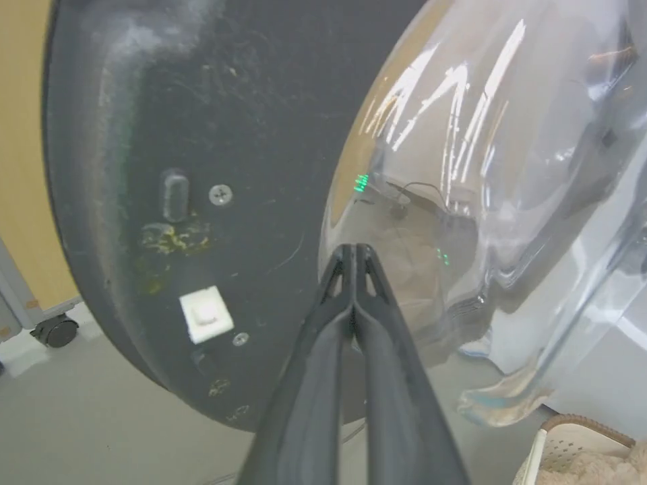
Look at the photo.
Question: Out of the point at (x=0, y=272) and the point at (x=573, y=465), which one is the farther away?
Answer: The point at (x=0, y=272)

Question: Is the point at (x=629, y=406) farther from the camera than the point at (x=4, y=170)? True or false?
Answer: False

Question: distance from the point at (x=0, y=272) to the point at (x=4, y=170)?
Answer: 19.6 centimetres

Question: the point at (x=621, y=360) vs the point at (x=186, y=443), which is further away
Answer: The point at (x=186, y=443)

